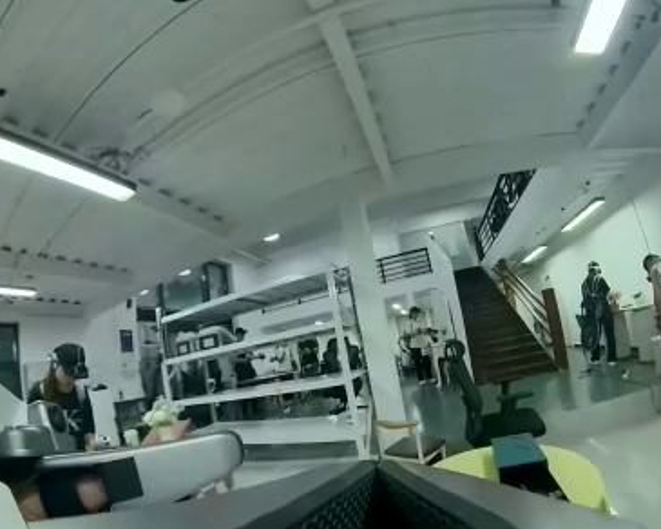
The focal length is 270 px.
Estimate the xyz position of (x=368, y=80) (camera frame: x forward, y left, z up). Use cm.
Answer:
(164.3, -19.8, 118.0)

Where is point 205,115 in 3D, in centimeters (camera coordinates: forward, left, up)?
(172.4, 82.5, 98.5)

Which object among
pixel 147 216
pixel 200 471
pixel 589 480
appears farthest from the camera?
pixel 147 216

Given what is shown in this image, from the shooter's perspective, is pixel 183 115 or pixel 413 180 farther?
pixel 413 180

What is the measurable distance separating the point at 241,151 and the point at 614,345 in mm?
4752

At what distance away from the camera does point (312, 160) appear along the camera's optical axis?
235.2 cm

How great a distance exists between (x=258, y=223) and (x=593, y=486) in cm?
308.9

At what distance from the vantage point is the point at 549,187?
2.74 metres

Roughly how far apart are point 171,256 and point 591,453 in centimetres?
474.7

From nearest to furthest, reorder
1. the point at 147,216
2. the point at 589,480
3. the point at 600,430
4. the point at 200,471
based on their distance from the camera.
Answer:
the point at 200,471 < the point at 589,480 < the point at 600,430 < the point at 147,216

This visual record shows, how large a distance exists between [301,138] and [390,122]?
67.1 cm

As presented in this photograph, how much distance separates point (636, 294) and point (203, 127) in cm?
498.2

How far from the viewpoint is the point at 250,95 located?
1.65 m

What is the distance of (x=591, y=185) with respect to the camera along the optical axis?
2744 mm

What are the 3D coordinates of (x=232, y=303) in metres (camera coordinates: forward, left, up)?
(2.392, 0.865, -0.321)

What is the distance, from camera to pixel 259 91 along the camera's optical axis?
163.9cm

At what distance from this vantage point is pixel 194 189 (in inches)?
95.19

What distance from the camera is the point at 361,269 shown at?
240.5cm

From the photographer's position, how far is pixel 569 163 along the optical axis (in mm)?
2036

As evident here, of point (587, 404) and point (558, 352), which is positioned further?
point (558, 352)

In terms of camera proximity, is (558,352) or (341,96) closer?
(341,96)

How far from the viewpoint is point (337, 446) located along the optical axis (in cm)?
237.4

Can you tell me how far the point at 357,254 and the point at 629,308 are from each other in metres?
3.62
